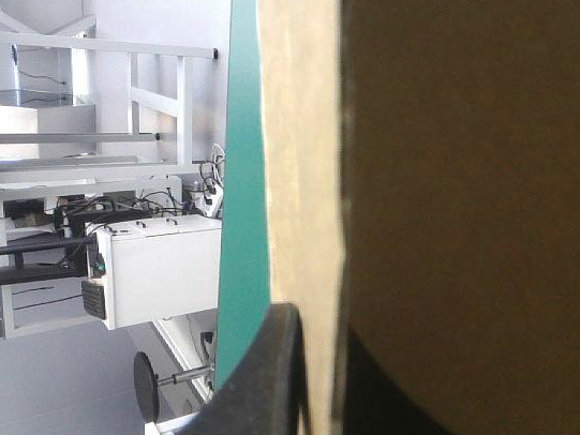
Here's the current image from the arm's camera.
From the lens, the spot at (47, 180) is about 2.58 m away.
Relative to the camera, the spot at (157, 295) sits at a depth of 2.37 m.
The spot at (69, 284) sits 3.21 m from the camera.
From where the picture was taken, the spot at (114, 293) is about 2.28 m away.
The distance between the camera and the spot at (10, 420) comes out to 3.05 m.
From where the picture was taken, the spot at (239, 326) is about 0.59 m away.
